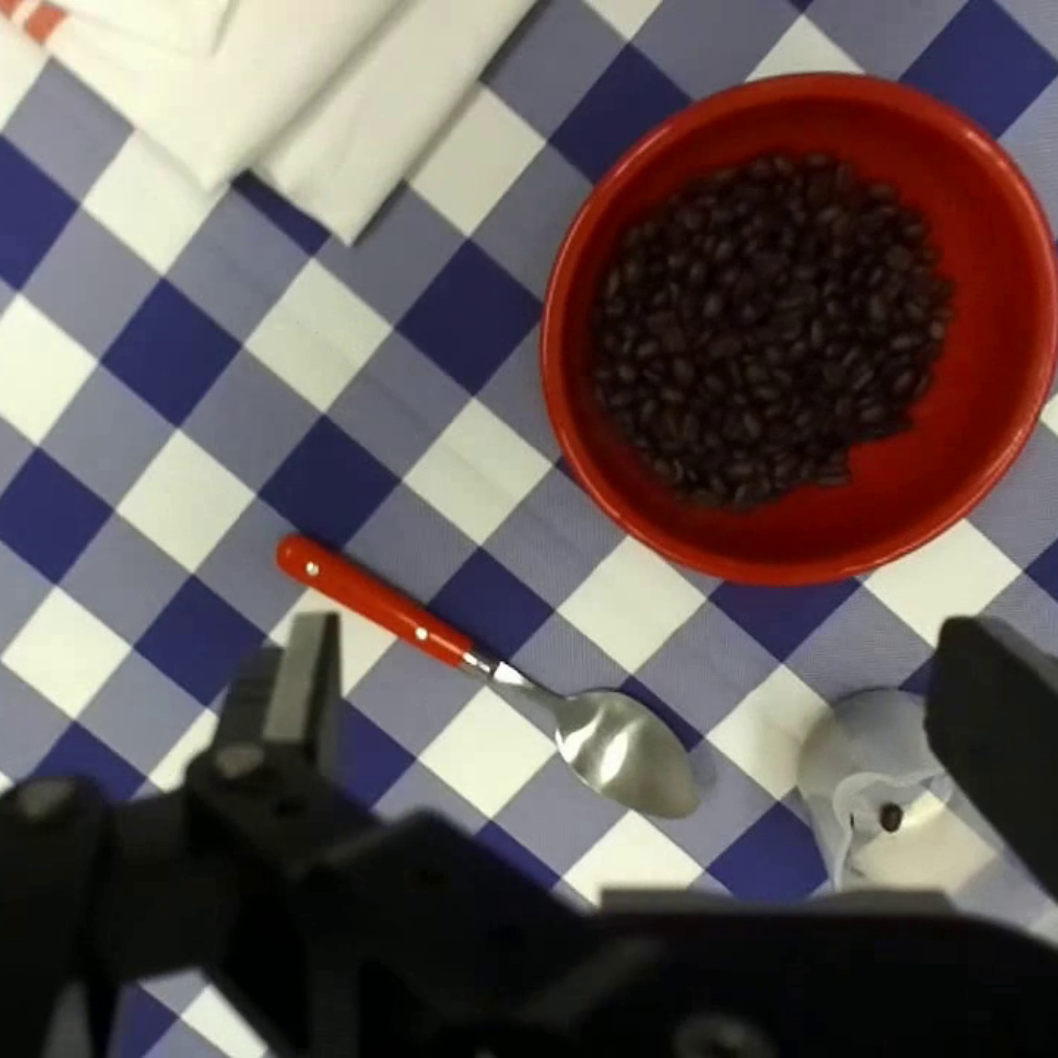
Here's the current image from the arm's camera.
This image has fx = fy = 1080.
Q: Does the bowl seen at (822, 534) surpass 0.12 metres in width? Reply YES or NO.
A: YES
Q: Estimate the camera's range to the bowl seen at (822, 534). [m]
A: 0.382 metres
